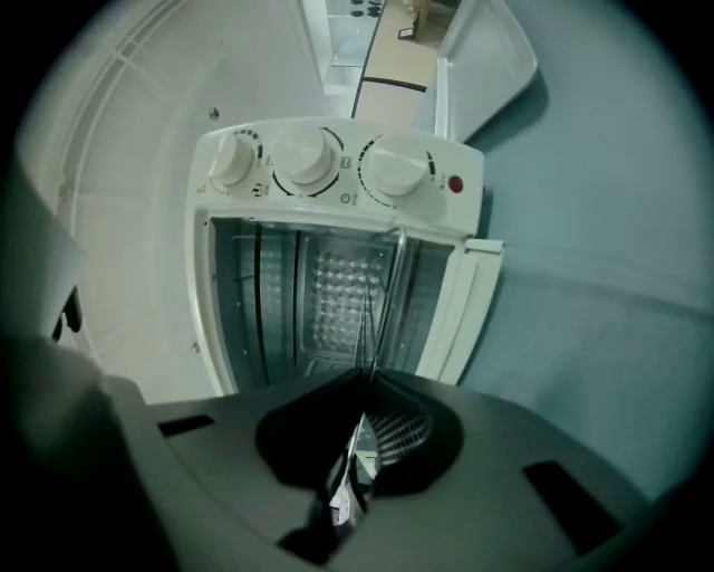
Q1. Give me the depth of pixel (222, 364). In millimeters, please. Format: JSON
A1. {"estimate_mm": 151}

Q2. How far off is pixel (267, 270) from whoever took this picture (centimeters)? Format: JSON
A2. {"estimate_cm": 27.8}

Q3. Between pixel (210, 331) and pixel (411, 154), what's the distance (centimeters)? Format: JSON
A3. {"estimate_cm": 23.7}

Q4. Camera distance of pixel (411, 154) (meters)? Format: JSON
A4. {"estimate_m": 0.086}

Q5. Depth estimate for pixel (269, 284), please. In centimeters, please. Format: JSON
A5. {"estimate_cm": 29.0}

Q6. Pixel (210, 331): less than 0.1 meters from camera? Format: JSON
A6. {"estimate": false}

